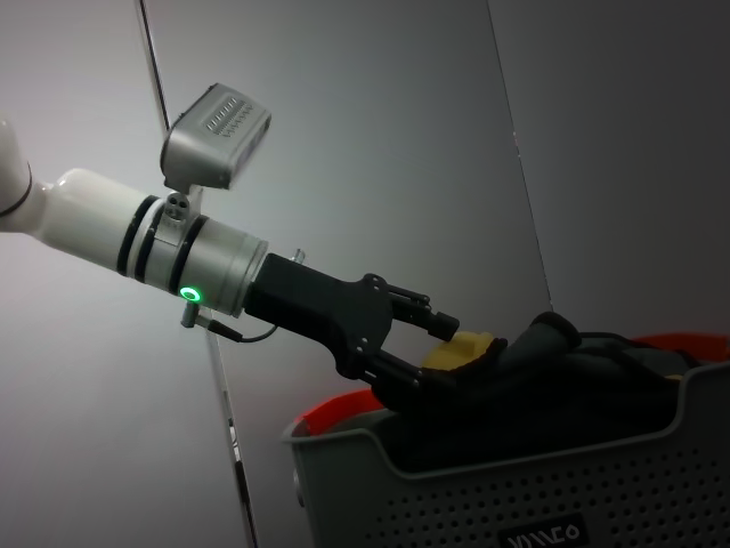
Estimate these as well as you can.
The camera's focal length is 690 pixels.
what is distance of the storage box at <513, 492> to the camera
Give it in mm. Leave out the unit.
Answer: 461
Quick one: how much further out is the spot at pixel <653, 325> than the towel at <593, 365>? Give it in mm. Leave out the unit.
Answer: 209
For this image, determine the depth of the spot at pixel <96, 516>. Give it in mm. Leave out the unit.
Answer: 691
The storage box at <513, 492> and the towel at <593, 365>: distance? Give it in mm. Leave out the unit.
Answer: 106
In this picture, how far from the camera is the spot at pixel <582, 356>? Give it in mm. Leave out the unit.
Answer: 495
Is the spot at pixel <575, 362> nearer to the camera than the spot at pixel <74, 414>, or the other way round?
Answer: spot at pixel <575, 362>
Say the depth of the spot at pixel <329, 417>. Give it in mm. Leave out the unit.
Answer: 671
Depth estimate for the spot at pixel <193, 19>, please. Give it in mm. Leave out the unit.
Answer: 756
